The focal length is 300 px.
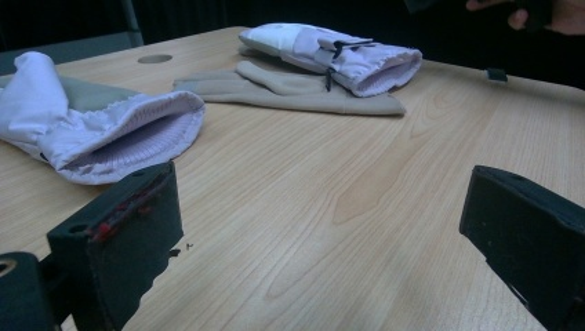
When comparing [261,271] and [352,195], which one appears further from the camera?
[352,195]

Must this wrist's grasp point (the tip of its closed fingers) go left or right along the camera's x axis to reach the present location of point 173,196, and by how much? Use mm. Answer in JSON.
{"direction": "left", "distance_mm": 43}

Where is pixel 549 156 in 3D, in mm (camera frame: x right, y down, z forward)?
(205, -7, 237)

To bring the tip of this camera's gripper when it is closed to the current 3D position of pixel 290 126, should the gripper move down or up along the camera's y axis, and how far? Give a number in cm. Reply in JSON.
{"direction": "up", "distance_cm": 4.4}

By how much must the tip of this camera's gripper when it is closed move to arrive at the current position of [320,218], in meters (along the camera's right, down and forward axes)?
(0.007, 0.024, 0.067)

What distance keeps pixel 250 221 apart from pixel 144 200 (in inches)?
4.35

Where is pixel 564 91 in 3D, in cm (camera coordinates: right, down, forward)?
(31.6, -8.6, 34.5)

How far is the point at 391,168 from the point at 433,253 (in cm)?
7.7

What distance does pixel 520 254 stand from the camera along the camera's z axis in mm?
71

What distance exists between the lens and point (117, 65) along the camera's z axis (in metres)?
0.424

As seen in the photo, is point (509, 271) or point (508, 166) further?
point (508, 166)

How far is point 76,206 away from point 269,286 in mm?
137

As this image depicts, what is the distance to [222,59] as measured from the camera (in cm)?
44.7

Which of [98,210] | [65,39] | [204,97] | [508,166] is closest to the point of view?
[98,210]

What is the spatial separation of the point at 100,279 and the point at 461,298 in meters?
0.147

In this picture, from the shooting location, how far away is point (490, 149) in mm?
245

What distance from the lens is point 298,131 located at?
0.268 metres

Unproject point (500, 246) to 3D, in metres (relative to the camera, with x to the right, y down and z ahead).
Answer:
(0.054, 0.021, 0.078)

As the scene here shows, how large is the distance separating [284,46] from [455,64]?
0.913 ft

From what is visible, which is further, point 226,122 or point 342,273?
point 226,122

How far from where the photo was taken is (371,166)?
22.5cm

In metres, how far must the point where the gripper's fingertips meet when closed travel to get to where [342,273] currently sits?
0.061

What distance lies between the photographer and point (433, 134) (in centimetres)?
26.6

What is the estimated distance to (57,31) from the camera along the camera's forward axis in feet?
3.282

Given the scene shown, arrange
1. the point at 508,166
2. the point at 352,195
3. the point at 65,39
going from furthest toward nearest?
1. the point at 65,39
2. the point at 508,166
3. the point at 352,195

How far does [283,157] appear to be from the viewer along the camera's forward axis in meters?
0.234

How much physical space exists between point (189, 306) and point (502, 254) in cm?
12.3
